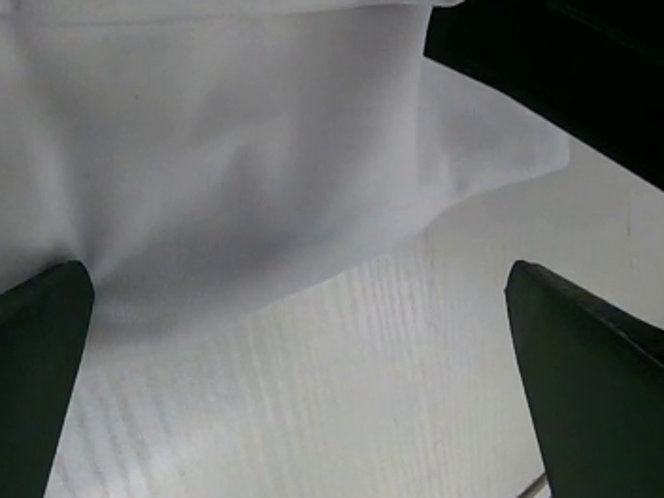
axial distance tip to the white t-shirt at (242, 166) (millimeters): 27
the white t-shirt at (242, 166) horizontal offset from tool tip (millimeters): left 6
